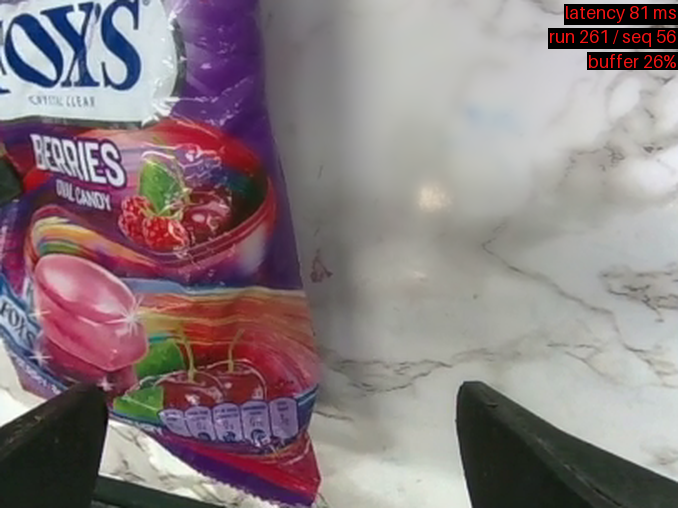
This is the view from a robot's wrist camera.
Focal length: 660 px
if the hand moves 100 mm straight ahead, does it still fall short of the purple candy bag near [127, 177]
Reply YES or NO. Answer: NO
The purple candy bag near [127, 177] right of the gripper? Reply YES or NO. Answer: NO
